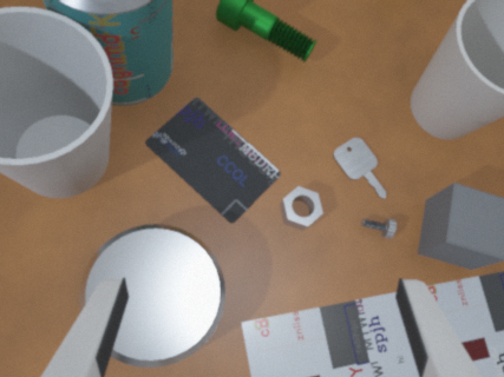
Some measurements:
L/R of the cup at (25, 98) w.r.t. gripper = left
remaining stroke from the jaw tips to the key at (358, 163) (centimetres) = 23.6
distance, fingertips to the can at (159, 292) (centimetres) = 17.9
